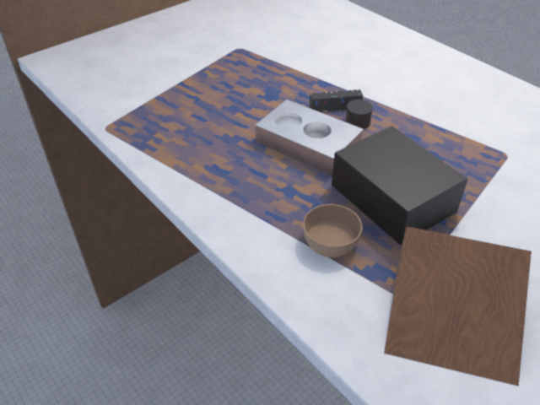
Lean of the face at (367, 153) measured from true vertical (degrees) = 90
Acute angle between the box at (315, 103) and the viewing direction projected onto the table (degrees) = 82
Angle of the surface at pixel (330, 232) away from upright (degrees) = 90
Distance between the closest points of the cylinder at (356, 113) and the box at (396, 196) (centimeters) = 9.0
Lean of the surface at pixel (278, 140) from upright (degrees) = 1
